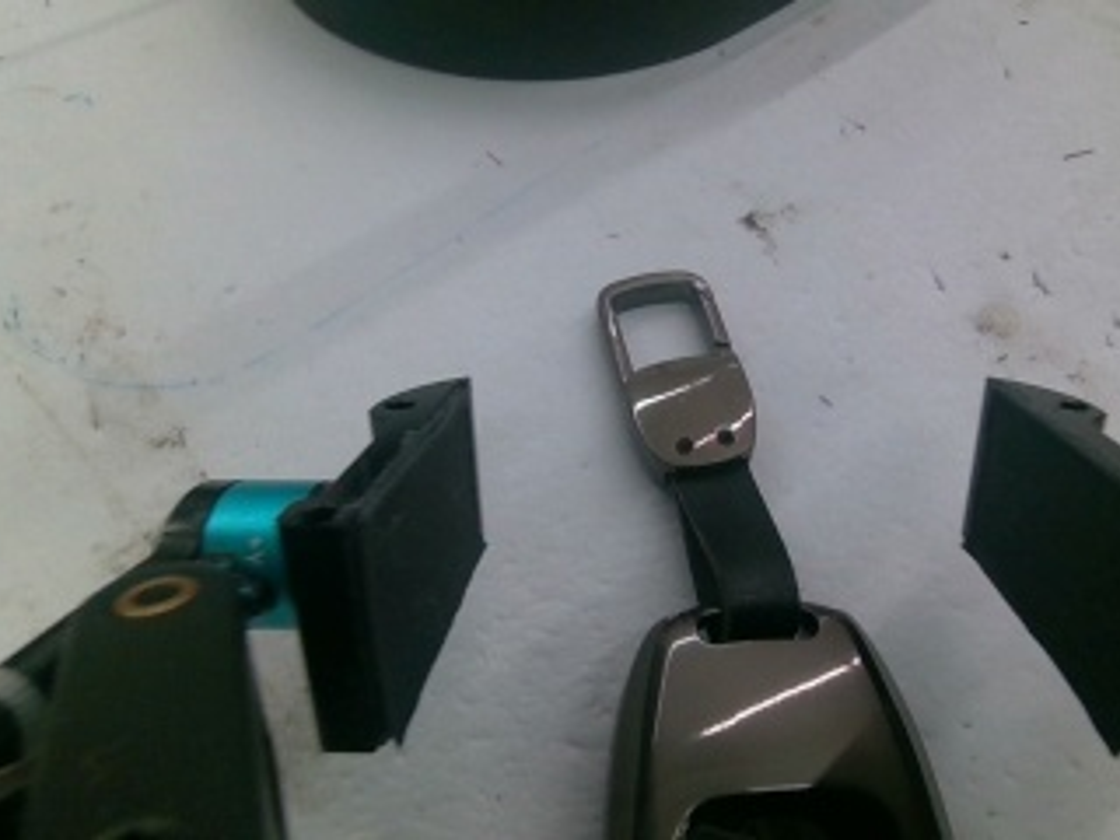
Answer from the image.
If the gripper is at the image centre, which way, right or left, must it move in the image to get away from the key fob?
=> left
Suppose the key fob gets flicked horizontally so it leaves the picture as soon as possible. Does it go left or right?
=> right
